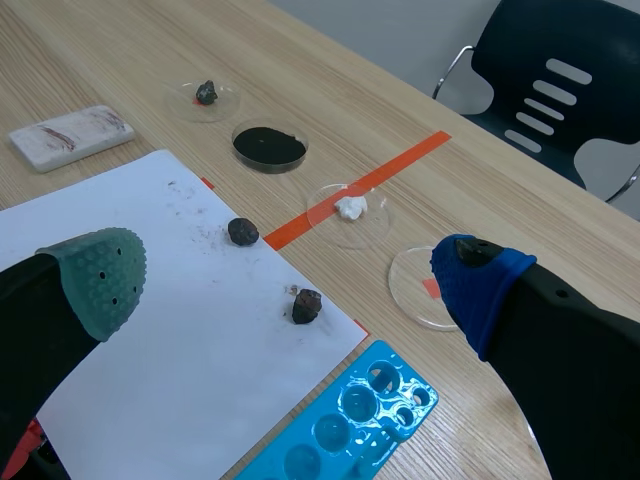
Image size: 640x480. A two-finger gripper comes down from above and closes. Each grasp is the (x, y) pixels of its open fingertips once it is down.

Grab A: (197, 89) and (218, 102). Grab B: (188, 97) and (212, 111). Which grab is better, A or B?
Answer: A

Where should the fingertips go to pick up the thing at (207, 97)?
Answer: [[195, 89], [218, 103]]

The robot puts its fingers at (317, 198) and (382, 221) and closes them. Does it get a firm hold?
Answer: Yes

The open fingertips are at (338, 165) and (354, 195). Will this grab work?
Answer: No

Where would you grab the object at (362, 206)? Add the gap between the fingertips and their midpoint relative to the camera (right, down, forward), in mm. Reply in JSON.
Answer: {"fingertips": [[347, 190], [355, 236]], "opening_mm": 66, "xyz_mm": [26, -27, 412]}

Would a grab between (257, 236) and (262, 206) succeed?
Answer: No

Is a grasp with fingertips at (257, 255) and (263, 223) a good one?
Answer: No

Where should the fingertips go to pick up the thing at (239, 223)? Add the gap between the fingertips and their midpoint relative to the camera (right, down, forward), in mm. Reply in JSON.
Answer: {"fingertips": [[221, 221], [263, 252]], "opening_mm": 53, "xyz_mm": [-78, -1, 366]}

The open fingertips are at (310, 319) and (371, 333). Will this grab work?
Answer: No

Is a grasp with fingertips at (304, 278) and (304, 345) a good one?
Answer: Yes

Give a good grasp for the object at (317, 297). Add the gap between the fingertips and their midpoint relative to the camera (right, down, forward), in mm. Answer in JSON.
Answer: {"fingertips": [[281, 303], [331, 316]], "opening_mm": 43, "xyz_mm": [-16, 61, 328]}

